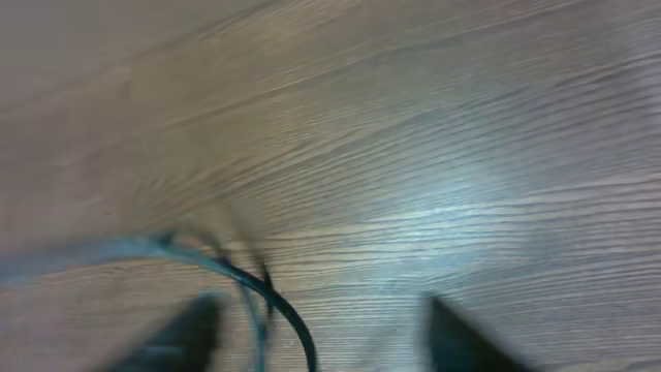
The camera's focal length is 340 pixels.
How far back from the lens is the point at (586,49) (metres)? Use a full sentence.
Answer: The camera sees the point at (586,49) at a depth of 0.369 metres.
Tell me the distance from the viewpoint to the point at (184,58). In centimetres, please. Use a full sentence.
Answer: The distance from the camera to the point at (184,58) is 57.9 centimetres.
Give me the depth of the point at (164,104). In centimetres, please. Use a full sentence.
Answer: In camera coordinates, the point at (164,104) has a depth of 57.0 centimetres.
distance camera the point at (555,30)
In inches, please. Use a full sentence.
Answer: The estimated depth of the point at (555,30) from the camera is 15.1 inches.
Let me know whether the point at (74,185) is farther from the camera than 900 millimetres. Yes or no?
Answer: No.
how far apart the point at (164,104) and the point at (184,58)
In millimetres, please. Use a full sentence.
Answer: From the point at (164,104) to the point at (184,58) it is 89 millimetres.
